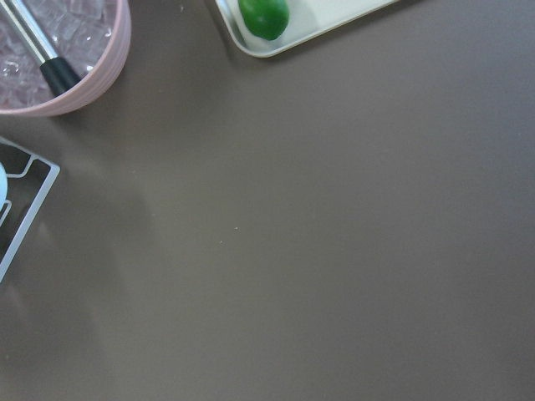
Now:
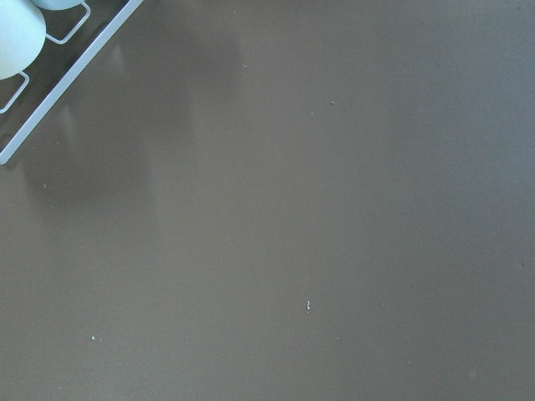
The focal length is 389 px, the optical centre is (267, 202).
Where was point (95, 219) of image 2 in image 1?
[56, 378]
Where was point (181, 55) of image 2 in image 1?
[98, 218]
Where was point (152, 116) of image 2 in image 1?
[84, 277]
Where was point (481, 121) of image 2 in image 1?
[369, 213]
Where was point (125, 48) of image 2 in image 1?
[49, 223]
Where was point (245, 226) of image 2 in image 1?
[186, 355]
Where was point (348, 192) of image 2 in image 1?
[268, 303]
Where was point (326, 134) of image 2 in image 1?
[237, 256]
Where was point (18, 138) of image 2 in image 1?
out of view
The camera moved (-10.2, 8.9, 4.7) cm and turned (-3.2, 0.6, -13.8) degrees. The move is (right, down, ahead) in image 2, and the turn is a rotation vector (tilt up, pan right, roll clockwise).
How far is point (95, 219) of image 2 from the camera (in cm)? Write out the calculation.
Match in image 1: (56, 378)
Lens distortion: small
With the camera's turn undone = (56, 378) rotated by (3.2, -0.6, 13.8) degrees = (22, 299)
Disparity in y = 299 − 219 = 80 px
Pixels from centre = 299 − 202 = 97 px
Depth = (focal length × move down − pixels from centre × move ahead) ÷ disparity = (389 × 8.9 − 97 × 4.7) ÷ 80 = (3462.1 − 455.9) ÷ 80 = 3006.2 ÷ 80 = 37.6 cm
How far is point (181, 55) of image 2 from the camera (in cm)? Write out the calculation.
Match in image 1: (98, 218)
Lens distortion: small
With the camera's turn undone = (98, 218) rotated by (3.2, -0.6, 13.8) degrees = (96, 155)
Disparity in y = 155 − 55 = 100 px
Pixels from centre = 155 − 202 = -47 px
Depth = (focal length × move down − pixels from centre × move ahead) ÷ disparity = (389 × 8.9 − (-47) × 4.7) ÷ 100 = (3462.1 − (-220.9)) ÷ 100 = 3683 ÷ 100 = 36.8 cm
